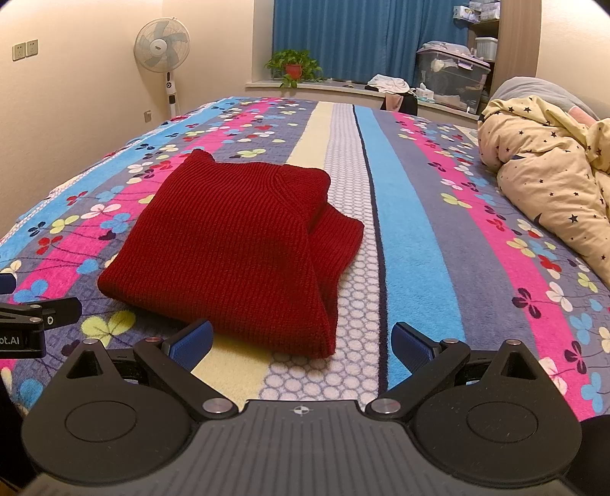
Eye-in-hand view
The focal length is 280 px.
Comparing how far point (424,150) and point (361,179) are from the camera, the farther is point (424,150).
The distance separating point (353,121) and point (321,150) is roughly 49.5 cm.
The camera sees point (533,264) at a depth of 42.0 cm.
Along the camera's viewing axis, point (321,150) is 77.0 cm out.
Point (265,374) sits 24.9 cm from the camera.
